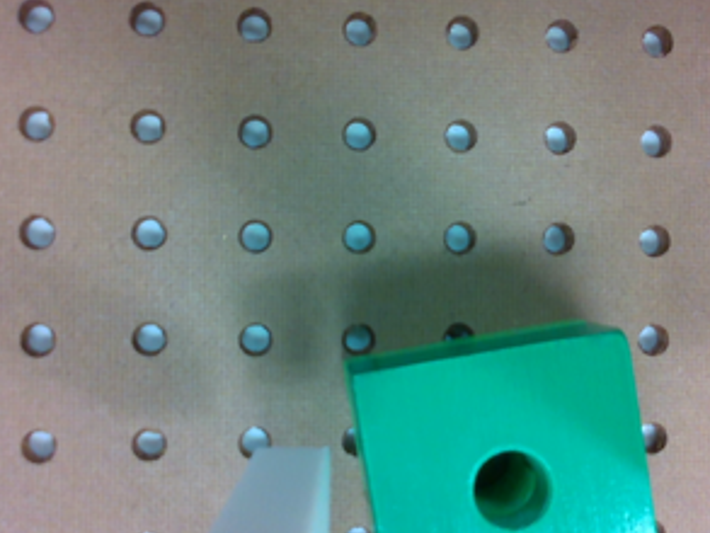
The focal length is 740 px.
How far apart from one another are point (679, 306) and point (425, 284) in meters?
0.065

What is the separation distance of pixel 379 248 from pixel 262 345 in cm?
3.6

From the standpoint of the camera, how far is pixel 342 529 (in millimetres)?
179

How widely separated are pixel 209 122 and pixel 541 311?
0.302 feet

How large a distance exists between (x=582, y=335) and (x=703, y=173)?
6.3cm

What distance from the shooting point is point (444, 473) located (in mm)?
150

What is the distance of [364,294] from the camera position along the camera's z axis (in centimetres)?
17.9

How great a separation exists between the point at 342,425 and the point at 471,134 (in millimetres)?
78

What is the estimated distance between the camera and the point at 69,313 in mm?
173

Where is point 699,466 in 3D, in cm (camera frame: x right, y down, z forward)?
(8.7, 5.0, 18.6)

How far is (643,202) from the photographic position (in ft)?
0.607

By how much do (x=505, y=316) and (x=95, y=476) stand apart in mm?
104

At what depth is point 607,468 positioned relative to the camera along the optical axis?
0.502 feet

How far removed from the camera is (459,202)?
0.181m

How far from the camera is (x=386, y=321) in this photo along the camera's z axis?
0.179 metres

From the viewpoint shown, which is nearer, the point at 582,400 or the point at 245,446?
the point at 582,400

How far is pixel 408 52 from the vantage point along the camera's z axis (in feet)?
0.589

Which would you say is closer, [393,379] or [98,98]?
[393,379]

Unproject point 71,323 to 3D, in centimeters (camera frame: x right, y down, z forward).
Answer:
(-6.5, 1.3, 17.3)

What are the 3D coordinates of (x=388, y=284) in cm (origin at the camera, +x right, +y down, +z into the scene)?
(0.8, 0.4, 17.9)

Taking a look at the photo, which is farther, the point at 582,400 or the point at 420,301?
the point at 420,301
